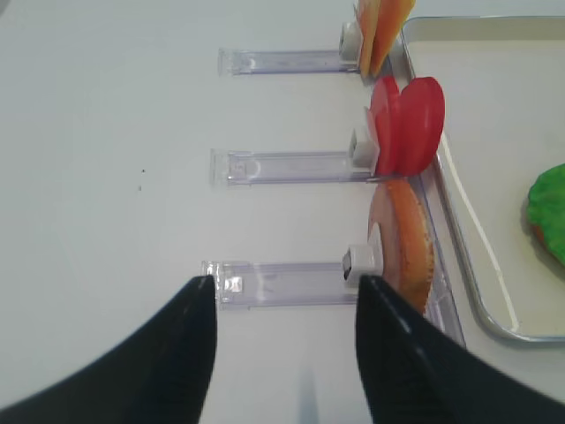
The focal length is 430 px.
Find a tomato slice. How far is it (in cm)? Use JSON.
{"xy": [385, 102], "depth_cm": 34.4}
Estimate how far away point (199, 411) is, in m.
0.10
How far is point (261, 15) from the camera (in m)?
0.54
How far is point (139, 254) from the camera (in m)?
0.35
